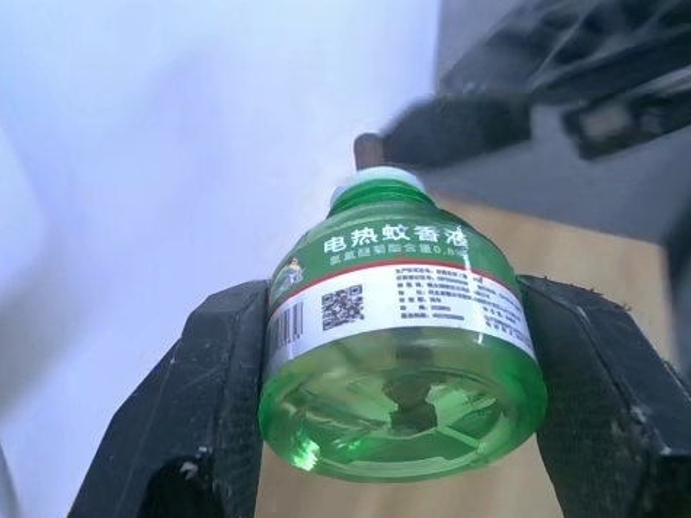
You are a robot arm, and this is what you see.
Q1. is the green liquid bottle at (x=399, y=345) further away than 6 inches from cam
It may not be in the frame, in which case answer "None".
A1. no

